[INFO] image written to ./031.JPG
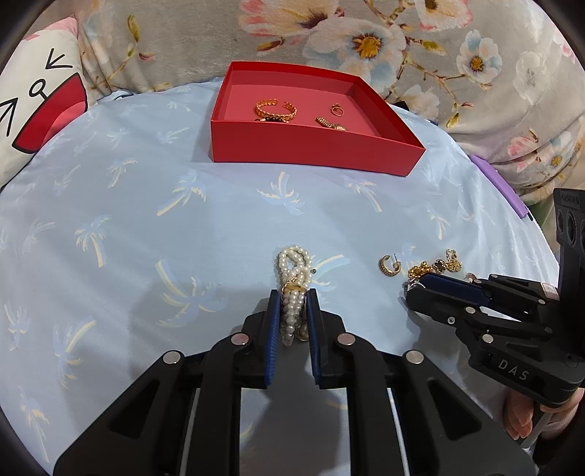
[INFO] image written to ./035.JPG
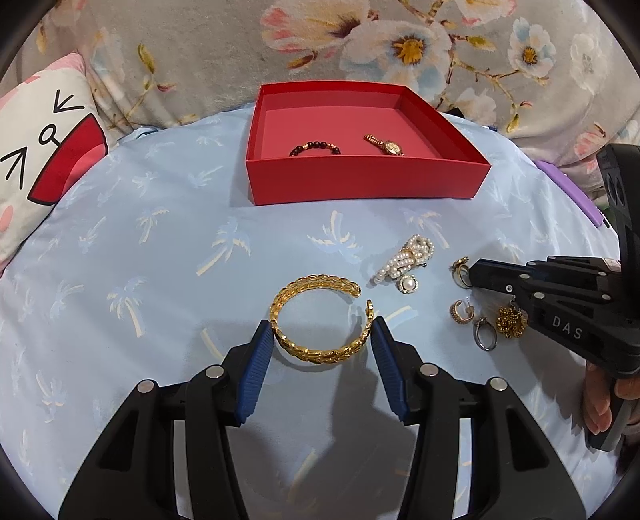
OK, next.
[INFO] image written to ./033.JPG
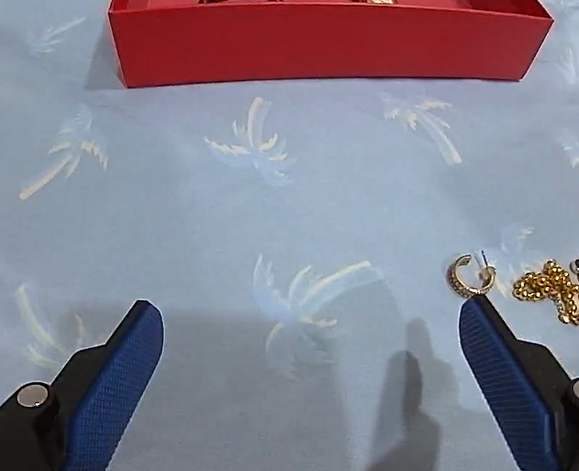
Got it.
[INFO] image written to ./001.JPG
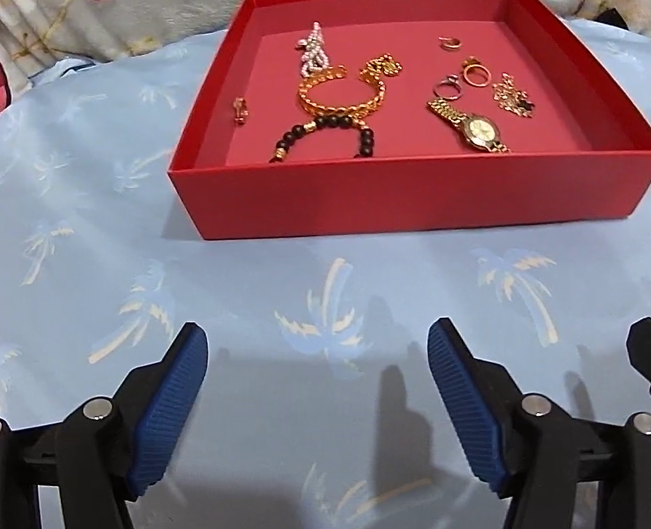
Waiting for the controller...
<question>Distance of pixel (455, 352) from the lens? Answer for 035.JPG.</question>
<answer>12.8 cm</answer>
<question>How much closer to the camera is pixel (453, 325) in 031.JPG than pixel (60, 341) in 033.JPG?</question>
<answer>2.8 cm</answer>
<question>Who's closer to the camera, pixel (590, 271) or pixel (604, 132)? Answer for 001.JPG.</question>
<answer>Pixel (590, 271)</answer>
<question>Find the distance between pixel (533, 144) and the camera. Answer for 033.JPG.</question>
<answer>21.1 cm</answer>
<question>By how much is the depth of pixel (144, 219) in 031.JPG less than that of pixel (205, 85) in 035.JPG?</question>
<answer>18.4 cm</answer>
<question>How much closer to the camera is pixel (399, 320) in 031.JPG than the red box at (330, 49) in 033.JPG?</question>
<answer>7.6 cm</answer>
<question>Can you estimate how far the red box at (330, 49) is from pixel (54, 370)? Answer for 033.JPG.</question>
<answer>18.8 cm</answer>
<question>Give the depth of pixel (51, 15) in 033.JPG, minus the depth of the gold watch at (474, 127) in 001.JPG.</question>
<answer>3.5 cm</answer>
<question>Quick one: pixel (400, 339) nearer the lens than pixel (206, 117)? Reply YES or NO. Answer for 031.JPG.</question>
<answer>YES</answer>
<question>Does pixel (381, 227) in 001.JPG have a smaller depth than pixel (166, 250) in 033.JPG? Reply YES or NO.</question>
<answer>NO</answer>
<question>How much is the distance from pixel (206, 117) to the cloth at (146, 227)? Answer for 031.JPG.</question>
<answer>20.1 cm</answer>
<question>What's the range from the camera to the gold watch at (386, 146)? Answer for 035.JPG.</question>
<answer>26.9 cm</answer>
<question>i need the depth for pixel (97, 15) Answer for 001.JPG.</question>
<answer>35.3 cm</answer>
